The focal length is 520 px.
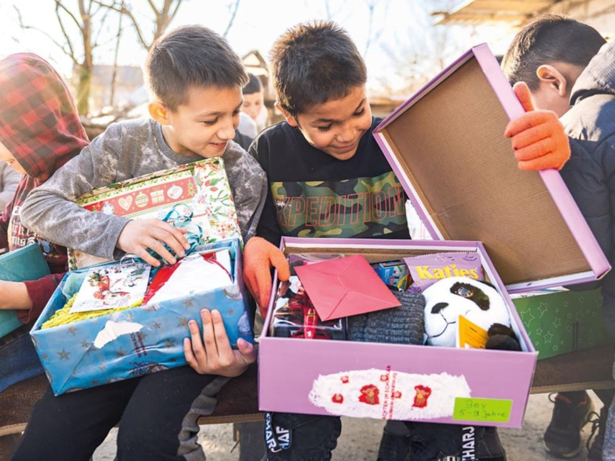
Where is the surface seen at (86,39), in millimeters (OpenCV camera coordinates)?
(-1974, -1708, 4591)

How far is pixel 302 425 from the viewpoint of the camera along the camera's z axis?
44.7 inches

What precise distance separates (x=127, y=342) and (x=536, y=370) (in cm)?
102

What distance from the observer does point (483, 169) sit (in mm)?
1218

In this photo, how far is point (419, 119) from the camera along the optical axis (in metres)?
1.30

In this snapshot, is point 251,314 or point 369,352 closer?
point 369,352

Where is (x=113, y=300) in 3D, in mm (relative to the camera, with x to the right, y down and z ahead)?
(-404, 146, 1071)

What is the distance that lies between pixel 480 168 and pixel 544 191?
185mm

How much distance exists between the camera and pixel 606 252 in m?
1.24

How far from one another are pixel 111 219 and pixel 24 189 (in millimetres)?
533

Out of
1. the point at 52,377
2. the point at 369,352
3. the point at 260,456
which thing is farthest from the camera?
the point at 260,456

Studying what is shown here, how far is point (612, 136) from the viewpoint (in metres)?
1.19

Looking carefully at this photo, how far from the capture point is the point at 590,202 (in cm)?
119

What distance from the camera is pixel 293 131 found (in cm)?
163

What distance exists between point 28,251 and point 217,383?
64 cm

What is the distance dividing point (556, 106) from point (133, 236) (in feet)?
4.20

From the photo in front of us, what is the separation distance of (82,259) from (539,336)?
3.83ft

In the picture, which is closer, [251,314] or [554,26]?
[251,314]

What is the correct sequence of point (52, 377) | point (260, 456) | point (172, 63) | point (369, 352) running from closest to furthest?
point (369, 352) < point (52, 377) < point (172, 63) < point (260, 456)

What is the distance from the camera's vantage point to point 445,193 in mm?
1361

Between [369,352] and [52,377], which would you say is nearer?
[369,352]

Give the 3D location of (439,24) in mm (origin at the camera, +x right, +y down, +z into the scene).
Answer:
(1924, -3014, 7708)

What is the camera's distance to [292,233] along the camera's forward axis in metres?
1.55
